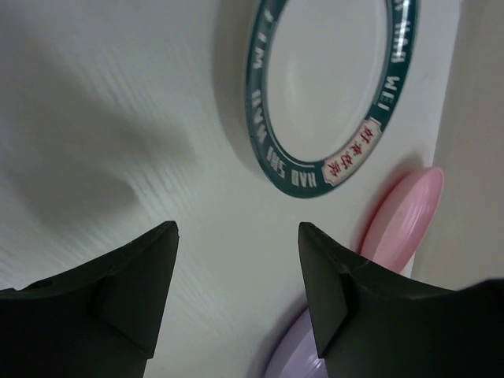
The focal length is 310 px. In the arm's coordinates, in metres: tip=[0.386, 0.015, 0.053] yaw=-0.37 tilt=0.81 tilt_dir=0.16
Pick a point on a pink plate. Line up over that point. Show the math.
Pink plate: pixel (405, 216)
Spot straight below the gripper: (195, 195)
Gap right in the picture ~ 0.346 m
Gap up in the picture ~ -0.170 m
Picture right, in the arm's axes = (cos(yaw), sin(yaw)) = (cos(-0.37), sin(-0.37)) = (0.932, -0.362)
Picture up, in the arm's axes = (-sin(yaw), cos(yaw)) = (0.362, 0.932)
Move = gap right * picture right + gap up * picture up = 0.346 * (0.932, -0.362) + (-0.170) * (0.362, 0.932) = (0.261, -0.284) m
New position = tip + move = (0.386, 0.015) + (0.261, -0.284) = (0.647, -0.269) m
Length of the move = sqrt(0.261**2 + (-0.284)**2) = 0.386 m
Lined up to begin with (within 0.02 m)? 0.386 >= 0.02, so no
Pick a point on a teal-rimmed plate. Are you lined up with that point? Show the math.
Teal-rimmed plate: pixel (323, 87)
Spot straight below the gripper: (195, 195)
Gap right in the picture ~ 0.110 m
Gap up in the picture ~ 0.047 m
Picture right, in the arm's axes = (cos(yaw), sin(yaw)) = (cos(-0.37), sin(-0.37)) = (0.932, -0.362)
Picture up, in the arm's axes = (-sin(yaw), cos(yaw)) = (0.362, 0.932)
Move = gap right * picture right + gap up * picture up = 0.110 * (0.932, -0.362) + 0.047 * (0.362, 0.932) = (0.120, 0.004) m
New position = tip + move = (0.386, 0.015) + (0.120, 0.004) = (0.506, 0.019) m
Length of the move = sqrt(0.120**2 + 0.004**2) = 0.120 m
Lined up (within 0.02 m)? 0.120 >= 0.02, so no
